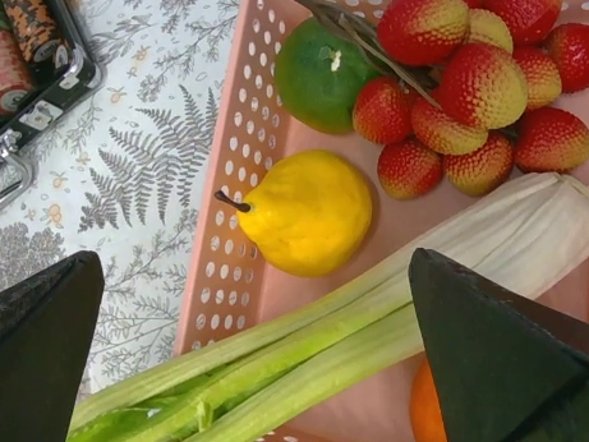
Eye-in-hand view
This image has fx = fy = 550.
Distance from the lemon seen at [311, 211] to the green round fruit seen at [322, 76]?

83 millimeters

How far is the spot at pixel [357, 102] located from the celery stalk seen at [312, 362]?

142 millimeters

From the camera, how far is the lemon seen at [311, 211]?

300 millimeters

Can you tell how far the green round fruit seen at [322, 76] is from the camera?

322 millimeters

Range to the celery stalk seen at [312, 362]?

278 millimeters

